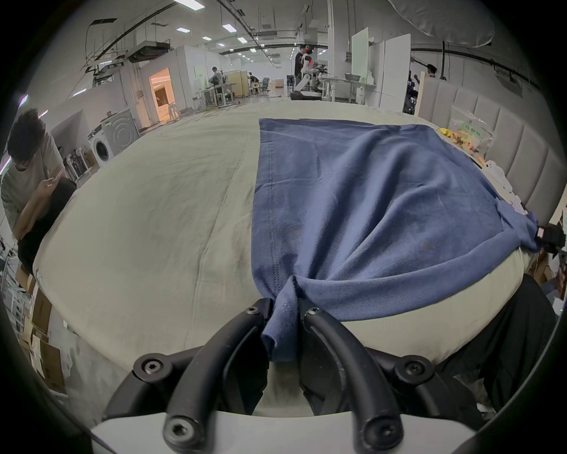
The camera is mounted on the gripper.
3D distance between the spot at pixel [175, 114] and the spot at pixel [170, 291] (centimeters): 715.9
3D distance between the spot at pixel [274, 297] and the spot at pixel [166, 282] (centimeters): 8.7
3D distance between the spot at pixel [282, 346] and the spot at pixel [295, 286] (centimeters): 3.7
farther-by the spot at pixel [170, 291] vs the spot at pixel [282, 346] (centimeters): 2.7
camera depth of the spot at pixel [221, 161] (centimeters): 24.2
the spot at pixel [175, 114] or the spot at pixel [295, 286] in front: spot at pixel [295, 286]
the spot at pixel [166, 282] camera depth (centimeters): 10.8
